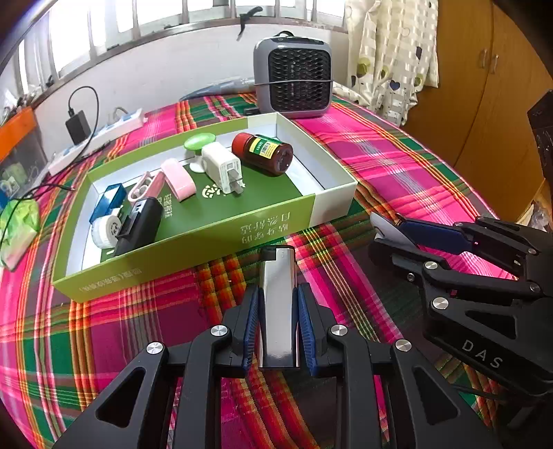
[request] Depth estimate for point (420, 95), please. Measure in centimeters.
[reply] 63.6
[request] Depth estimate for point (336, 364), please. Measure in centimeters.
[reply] 6.4
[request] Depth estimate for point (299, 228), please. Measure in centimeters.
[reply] 15.4
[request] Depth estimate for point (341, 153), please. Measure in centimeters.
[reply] 22.9
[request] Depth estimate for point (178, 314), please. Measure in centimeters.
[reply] 11.8
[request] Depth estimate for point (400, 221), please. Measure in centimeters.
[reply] 13.9
